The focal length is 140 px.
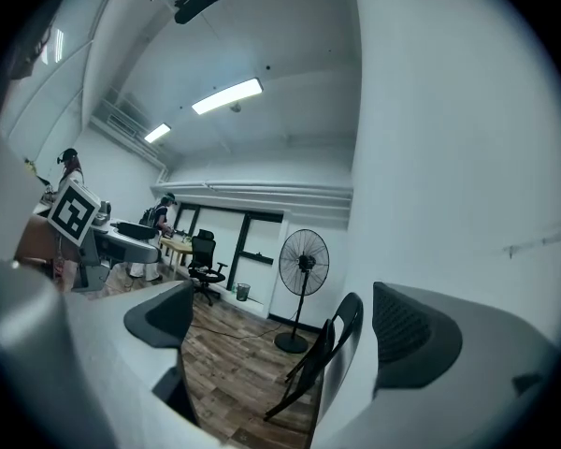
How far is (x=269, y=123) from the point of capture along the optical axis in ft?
7.506

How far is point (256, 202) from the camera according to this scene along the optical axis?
2.655 metres

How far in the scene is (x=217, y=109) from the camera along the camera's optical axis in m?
2.067

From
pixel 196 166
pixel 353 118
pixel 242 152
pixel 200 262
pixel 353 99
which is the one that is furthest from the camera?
pixel 196 166

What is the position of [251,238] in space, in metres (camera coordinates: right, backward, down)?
(-0.608, -2.875, 0.283)

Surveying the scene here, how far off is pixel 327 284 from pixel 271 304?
94.5cm

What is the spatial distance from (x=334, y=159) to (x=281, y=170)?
3.149 ft

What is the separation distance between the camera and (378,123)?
1.951 ft

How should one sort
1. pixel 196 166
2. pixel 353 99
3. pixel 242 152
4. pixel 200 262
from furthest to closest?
pixel 196 166 → pixel 242 152 → pixel 200 262 → pixel 353 99

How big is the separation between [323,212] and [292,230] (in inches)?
23.58

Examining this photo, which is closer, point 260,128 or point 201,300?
point 201,300

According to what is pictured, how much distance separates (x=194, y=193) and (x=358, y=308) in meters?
3.908

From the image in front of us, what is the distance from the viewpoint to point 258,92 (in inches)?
50.70

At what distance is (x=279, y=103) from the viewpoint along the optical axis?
183.8 cm

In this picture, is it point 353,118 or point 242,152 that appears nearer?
point 353,118

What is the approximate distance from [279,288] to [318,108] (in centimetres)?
293.8

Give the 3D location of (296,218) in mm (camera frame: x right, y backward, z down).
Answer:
(276, -2366, -102)

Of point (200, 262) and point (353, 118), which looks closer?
point (353, 118)

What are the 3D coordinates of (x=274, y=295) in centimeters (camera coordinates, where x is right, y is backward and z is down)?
(-9.5, -215.7, 114.0)

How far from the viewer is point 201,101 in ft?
4.710

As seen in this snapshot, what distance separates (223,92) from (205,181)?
1.643 m

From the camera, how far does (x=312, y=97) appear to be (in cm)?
163.2

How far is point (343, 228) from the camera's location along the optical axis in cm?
207.2
